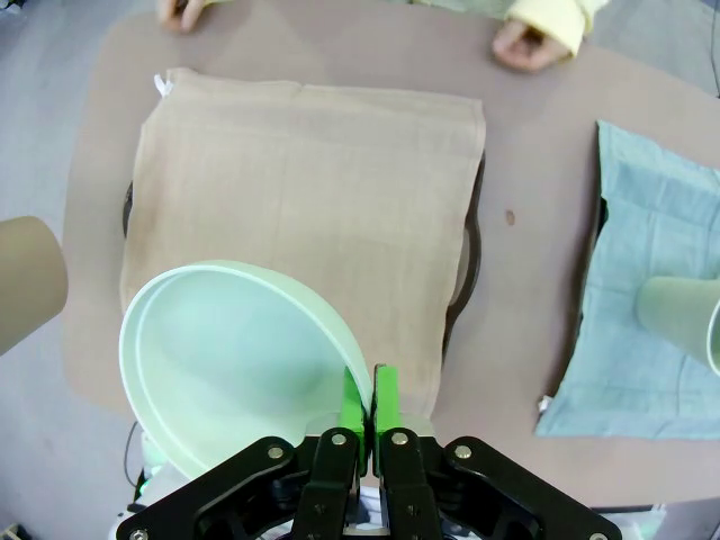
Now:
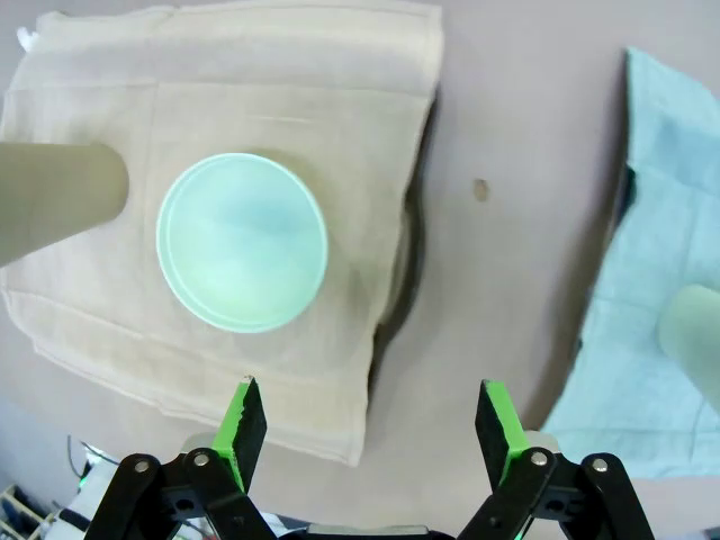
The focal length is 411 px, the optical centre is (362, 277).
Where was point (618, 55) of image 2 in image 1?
[592, 126]
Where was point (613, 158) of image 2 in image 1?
[593, 193]
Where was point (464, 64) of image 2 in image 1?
[497, 138]
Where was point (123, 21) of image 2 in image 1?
[258, 89]
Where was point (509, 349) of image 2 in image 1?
[533, 326]
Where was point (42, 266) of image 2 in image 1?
[166, 270]
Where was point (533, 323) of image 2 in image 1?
[548, 306]
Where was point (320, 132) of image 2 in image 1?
[409, 179]
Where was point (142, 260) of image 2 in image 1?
[270, 264]
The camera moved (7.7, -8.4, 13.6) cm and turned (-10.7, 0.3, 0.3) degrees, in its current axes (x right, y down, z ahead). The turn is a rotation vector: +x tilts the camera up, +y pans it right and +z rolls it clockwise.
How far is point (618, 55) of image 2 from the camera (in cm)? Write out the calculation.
Same point in image 1: (592, 126)
Lens distortion: too large to triangulate
Depth by eye ≈ 22.8 cm
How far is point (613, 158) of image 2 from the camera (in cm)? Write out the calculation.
Same point in image 1: (593, 193)
Lens distortion: too large to triangulate
Depth by eye ≈ 25.2 cm
